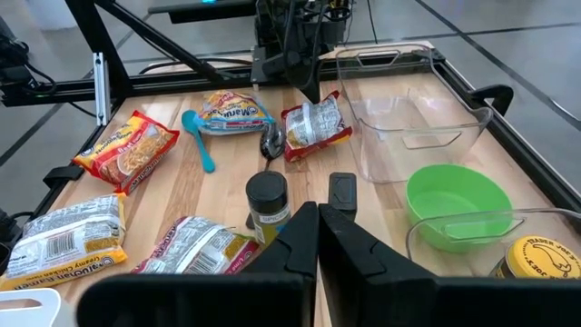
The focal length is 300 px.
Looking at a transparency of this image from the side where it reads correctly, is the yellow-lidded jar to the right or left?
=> Right
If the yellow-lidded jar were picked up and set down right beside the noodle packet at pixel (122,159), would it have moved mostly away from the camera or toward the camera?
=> Away from the camera
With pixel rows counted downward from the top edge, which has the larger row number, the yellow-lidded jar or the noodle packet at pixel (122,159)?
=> The yellow-lidded jar
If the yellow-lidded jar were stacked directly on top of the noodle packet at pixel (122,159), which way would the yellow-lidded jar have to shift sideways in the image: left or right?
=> Left
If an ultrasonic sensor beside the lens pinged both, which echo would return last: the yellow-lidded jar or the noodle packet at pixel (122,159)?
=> The noodle packet
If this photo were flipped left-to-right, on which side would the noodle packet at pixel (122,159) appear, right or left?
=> Right
